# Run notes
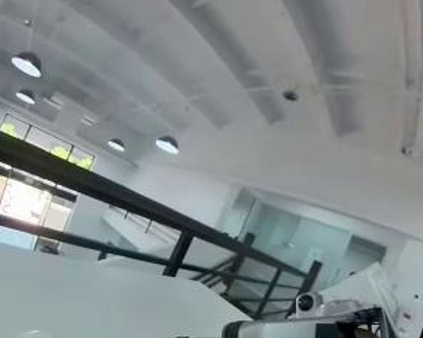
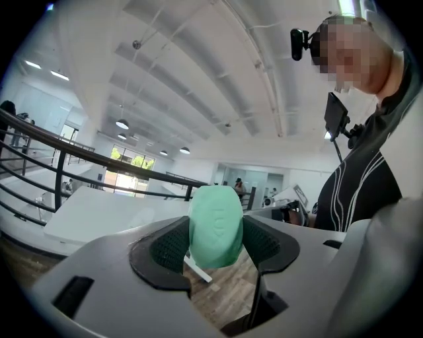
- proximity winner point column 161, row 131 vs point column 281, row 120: point column 281, row 120
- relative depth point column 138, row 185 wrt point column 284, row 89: 4.97 metres
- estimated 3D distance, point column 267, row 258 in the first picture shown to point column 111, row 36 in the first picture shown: 4.86 metres
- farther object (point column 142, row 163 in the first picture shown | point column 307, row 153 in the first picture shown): point column 142, row 163 in the first picture shown
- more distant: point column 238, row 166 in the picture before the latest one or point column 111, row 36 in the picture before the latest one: point column 238, row 166 in the picture before the latest one
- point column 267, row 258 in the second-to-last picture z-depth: 1.90 metres
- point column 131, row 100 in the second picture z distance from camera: 3.52 metres
